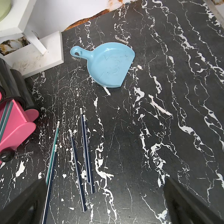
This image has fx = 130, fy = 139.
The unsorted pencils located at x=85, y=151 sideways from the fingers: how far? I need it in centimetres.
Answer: 5.6 centimetres to the left.
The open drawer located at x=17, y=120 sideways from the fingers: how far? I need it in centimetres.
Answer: 23.1 centimetres to the left.
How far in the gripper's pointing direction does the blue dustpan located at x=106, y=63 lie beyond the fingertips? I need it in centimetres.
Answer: About 36.2 centimetres.
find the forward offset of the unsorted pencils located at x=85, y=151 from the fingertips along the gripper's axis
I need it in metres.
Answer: About 0.187 metres.
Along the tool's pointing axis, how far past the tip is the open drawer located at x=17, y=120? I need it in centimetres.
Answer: About 21.8 centimetres.
